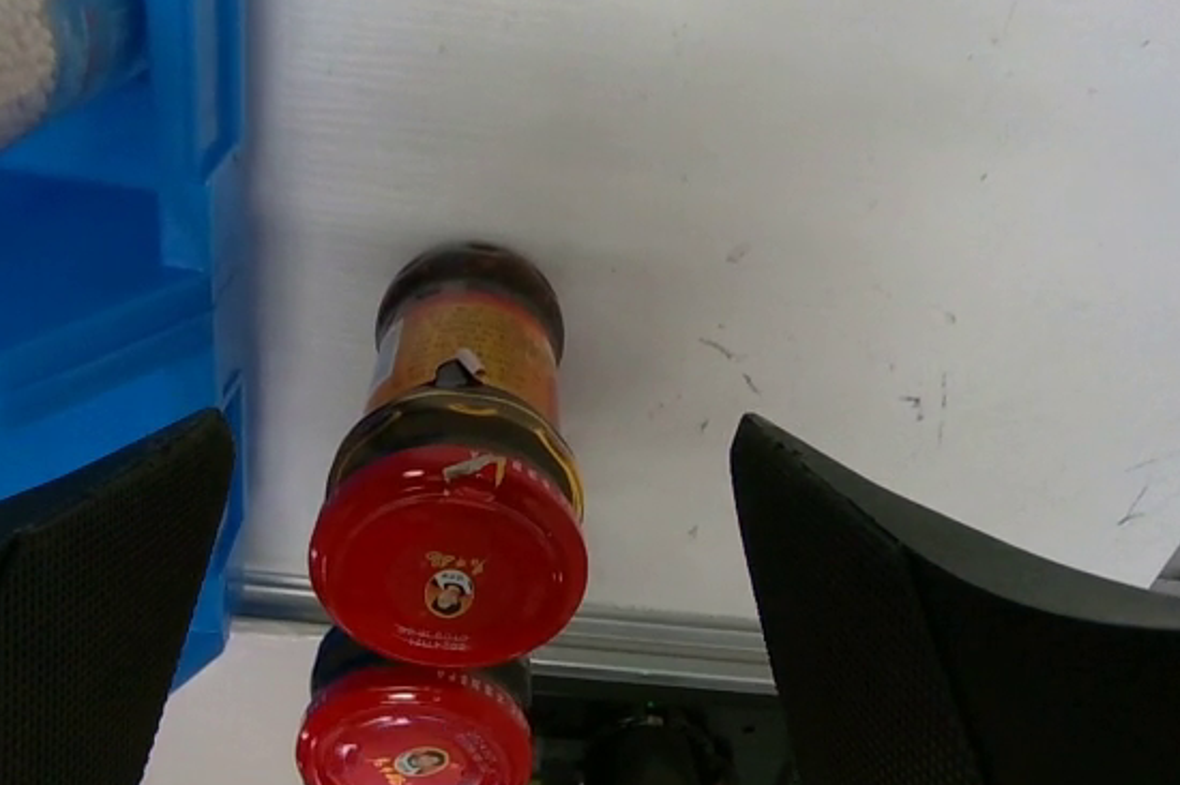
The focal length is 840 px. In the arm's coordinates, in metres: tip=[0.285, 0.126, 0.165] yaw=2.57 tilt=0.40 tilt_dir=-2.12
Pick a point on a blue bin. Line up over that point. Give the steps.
Blue bin: at (50, 307)
Spot straight below the gripper: (503, 172)
Offset right in the image ≈ -0.116 m
Offset up in the image ≈ -0.012 m
Image right, in the arm's axes = (cos(yaw), sin(yaw)) = (cos(2.57), sin(2.57)) = (-0.841, 0.541)
Image up, in the arm's axes = (-sin(yaw), cos(yaw)) = (-0.541, -0.841)
Move = offset right × image right + offset up × image up = -0.116 × (-0.841, 0.541) + (-0.012) × (-0.541, -0.841) = (0.104, -0.053) m
Target = tip + move = (0.285, 0.126) + (0.104, -0.053) = (0.389, 0.073) m
Length of the move = √(0.104² + (-0.053)²) = 0.117 m
Lined up to begin with (within 0.02 m)? 0.117 ≥ 0.02, so no
